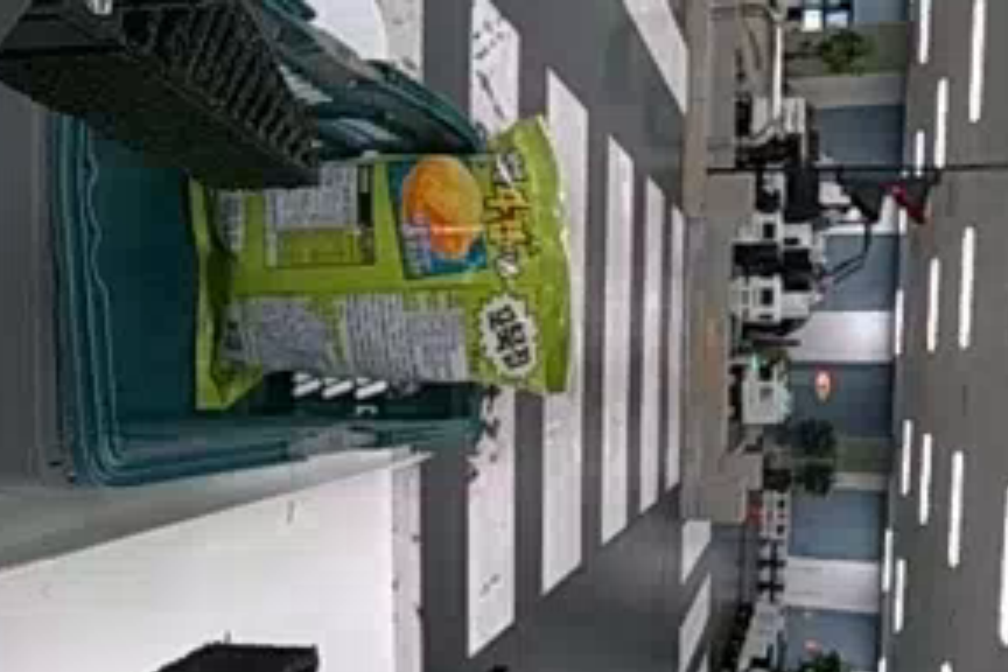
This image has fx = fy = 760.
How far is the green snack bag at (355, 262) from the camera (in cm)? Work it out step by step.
True size ≈ 22.5 cm
Edge pixels: (202, 269), (566, 254)
Apparent size = √((566 - 202)² + (269 - 254)²) = 364 px
Distance from the camera = focal length × true size / apparent size = 760 × 22.5 / 364 = 47.0 cm
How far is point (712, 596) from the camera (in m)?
9.046
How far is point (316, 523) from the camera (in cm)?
60.3
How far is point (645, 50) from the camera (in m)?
4.837
